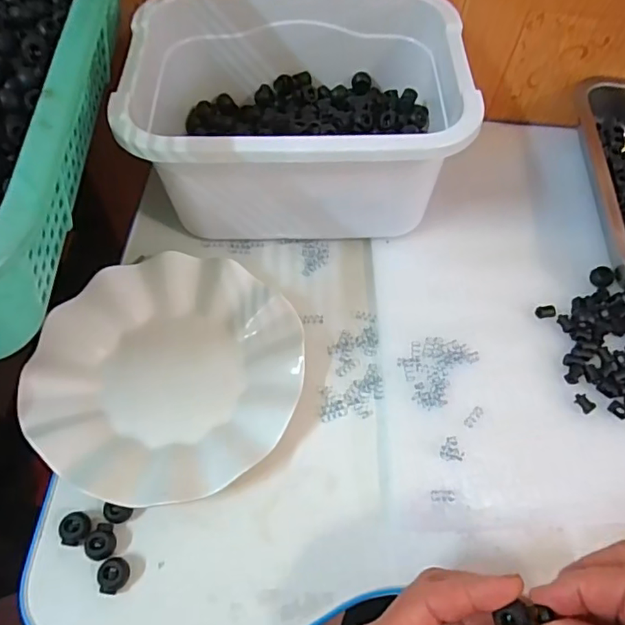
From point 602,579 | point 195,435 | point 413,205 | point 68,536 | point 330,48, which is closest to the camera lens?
point 602,579

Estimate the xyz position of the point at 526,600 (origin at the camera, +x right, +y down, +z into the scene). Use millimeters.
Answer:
(103, 138, 246)

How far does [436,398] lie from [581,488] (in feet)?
0.374

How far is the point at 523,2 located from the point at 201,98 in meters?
0.296

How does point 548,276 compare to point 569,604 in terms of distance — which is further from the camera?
point 548,276

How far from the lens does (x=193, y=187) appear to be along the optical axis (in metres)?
0.384

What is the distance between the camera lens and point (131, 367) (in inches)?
15.16

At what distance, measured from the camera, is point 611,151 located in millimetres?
492

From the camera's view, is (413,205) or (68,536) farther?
(413,205)

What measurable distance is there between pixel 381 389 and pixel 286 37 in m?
0.311

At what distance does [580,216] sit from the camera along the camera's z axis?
1.537 feet

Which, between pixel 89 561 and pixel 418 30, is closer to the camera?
pixel 89 561

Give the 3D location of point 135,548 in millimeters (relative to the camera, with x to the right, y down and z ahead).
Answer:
(-110, 147, 324)

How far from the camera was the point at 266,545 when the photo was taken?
0.329 metres

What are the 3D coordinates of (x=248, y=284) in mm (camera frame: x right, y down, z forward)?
(-49, -22, 404)

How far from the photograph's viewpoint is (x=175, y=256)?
1.343 feet

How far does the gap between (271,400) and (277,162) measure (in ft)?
0.539

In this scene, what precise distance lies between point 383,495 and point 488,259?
0.221 meters

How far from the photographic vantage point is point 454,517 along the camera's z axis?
33.6 centimetres

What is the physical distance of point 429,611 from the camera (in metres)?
0.249

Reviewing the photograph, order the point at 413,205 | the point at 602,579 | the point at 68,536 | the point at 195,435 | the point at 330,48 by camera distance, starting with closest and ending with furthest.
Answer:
1. the point at 602,579
2. the point at 68,536
3. the point at 195,435
4. the point at 413,205
5. the point at 330,48

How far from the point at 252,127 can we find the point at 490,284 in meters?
0.247

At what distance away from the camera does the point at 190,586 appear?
1.040 feet
